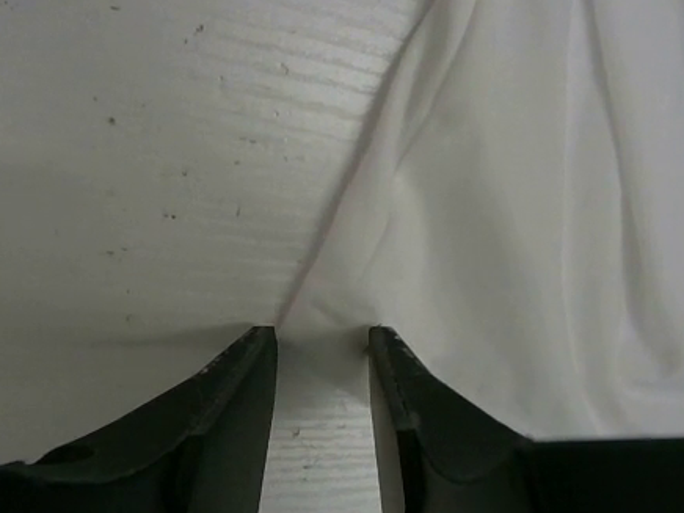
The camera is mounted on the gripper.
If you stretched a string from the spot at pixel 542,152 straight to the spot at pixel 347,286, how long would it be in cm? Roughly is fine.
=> 6
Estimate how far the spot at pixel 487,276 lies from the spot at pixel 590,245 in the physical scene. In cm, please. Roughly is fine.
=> 3
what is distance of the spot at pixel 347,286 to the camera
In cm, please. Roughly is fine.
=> 16
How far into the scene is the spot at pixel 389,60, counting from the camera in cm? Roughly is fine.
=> 15
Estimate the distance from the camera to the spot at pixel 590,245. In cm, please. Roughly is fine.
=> 18
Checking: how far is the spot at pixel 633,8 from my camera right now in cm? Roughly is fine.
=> 17
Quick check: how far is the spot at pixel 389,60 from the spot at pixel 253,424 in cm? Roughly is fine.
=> 9
